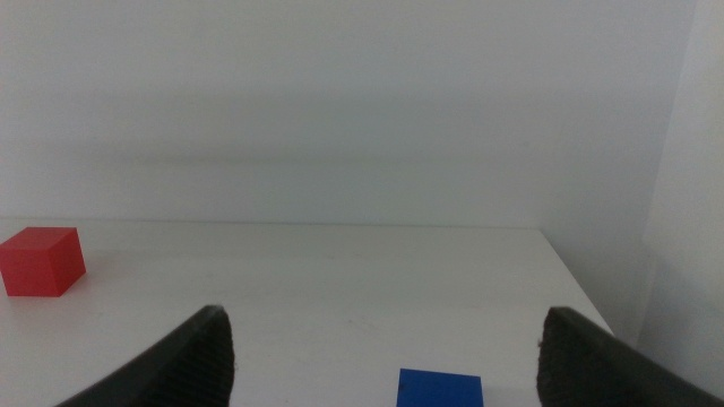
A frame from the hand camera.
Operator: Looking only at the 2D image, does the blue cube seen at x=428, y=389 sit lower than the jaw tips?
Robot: yes
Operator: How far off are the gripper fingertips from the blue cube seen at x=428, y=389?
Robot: 22.8 cm
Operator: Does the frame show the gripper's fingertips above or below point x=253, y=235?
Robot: below
